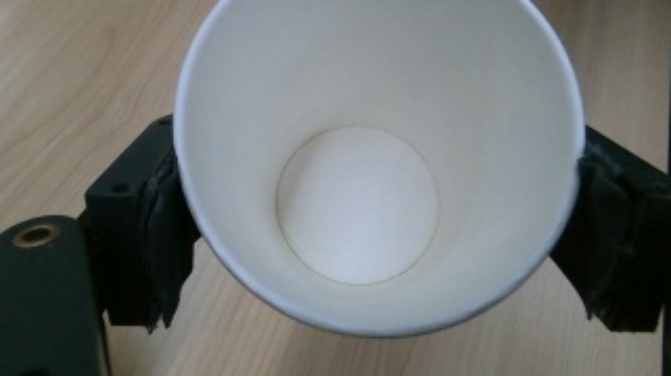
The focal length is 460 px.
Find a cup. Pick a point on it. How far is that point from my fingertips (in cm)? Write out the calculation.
Where the fingertips would meet: pixel (353, 161), depth ~ 11.4 cm
Cup: pixel (379, 113), depth ~ 14.2 cm
Ahead = object depth - fingertip depth = 14.2 - 11.4 = 2.8 cm
Right of the fingertips ~ 1.0 cm
Down from the fingertips ~ -1.3 cm
Total distance = sqrt(ahead**2 + right**2 + down**2) = sqrt(2.8**2 + 1.0**2 + (-1.3)**2) = 3.2 cm
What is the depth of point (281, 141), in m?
0.132
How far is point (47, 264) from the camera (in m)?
0.062
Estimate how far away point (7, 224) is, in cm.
21.9
